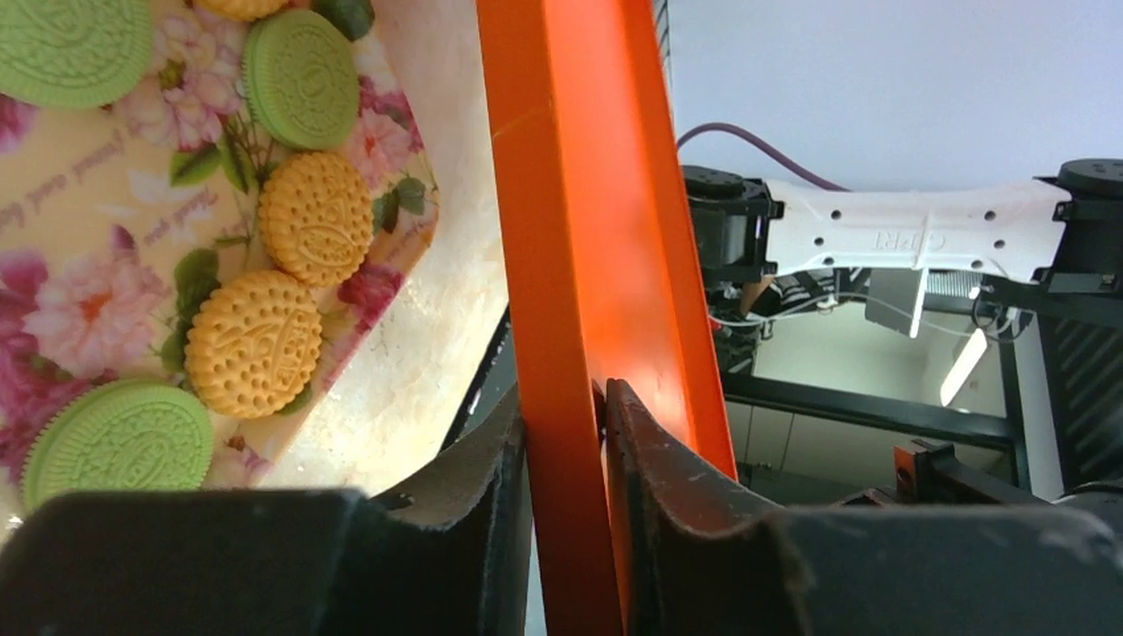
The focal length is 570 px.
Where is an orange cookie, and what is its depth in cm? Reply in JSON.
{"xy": [254, 327], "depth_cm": 17.9}
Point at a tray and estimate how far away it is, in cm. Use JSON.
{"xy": [130, 182], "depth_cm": 14.7}
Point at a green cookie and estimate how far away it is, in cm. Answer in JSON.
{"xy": [302, 78], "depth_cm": 18.6}
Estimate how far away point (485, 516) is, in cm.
8.1
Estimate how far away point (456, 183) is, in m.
0.305
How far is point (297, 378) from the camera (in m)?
0.199
